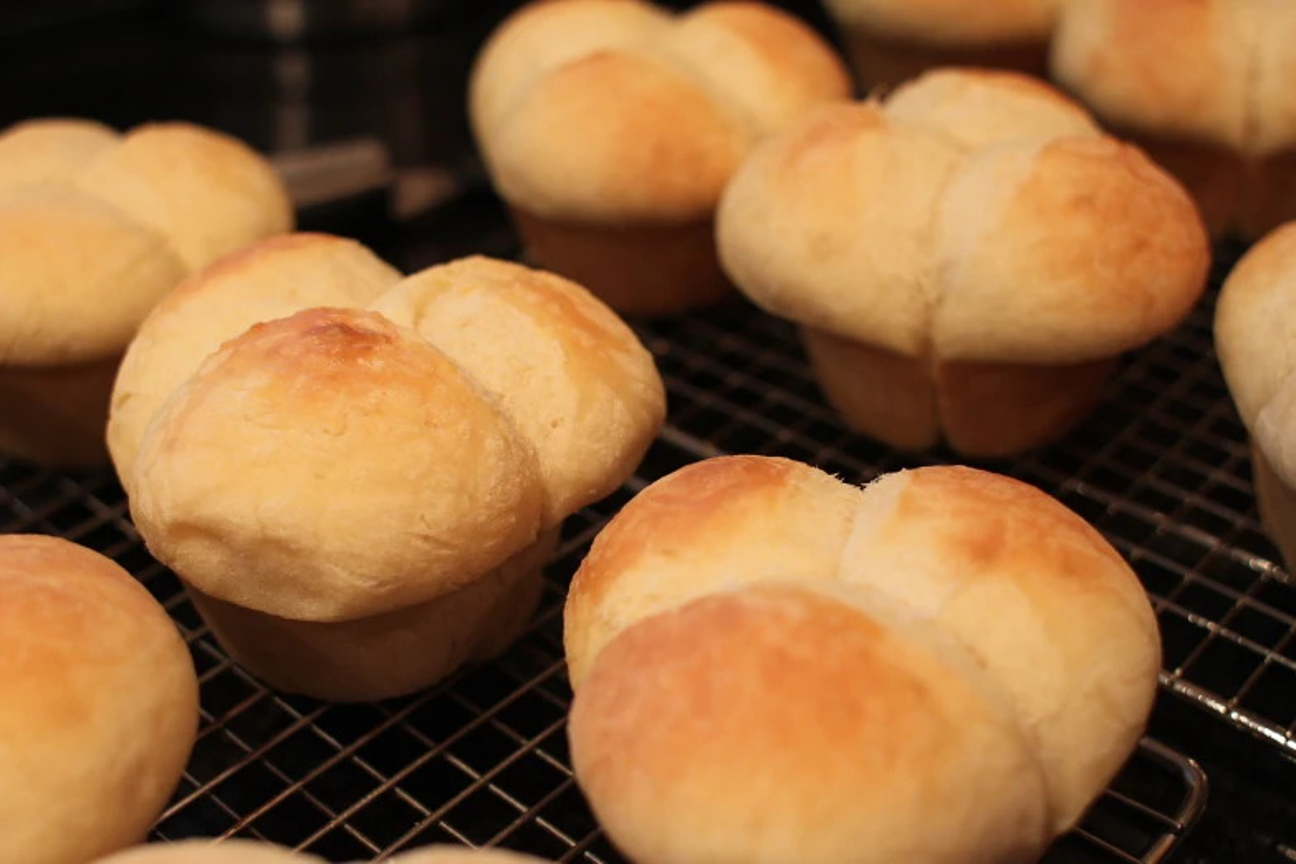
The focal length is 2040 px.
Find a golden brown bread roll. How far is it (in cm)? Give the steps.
Pixel: (853, 666)
Edges: (570, 671), (1156, 661)
Span in pixels = √((1156 − 570)² + (671 − 661)²) = 586 px
True span ≈ 8.0 cm
Depth = focal length × true span / span in pixels = 2040 × 8.0 / 586 = 27.8 cm
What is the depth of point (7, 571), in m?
0.297
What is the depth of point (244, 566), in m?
0.309
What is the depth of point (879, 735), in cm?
26.5
